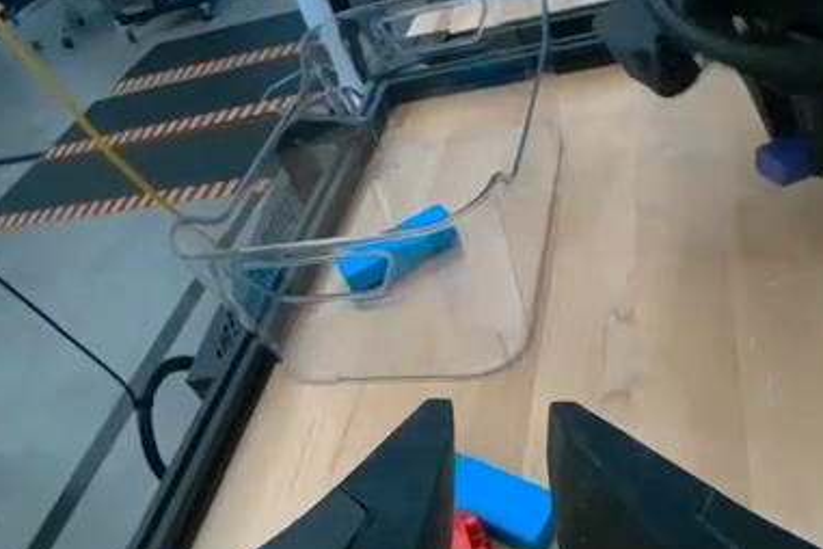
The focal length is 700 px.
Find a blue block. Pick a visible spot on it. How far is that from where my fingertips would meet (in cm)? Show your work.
Where the fingertips would meet: pixel (506, 440), depth ≈ 11.0 cm
Blue block: pixel (510, 504), depth ≈ 28.8 cm
Forward = object depth - fingertip depth = 28.8 - 11.0 = 17.8 cm
Right of the fingertips ≈ 1.8 cm
Down from the fingertips ≈ 5.8 cm
Distance = √(forward² + right² + down²) = √(17.8² + 1.8² + 5.8²) = 18.8 cm
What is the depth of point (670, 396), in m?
0.316
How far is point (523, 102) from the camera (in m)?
0.536
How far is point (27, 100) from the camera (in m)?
3.826
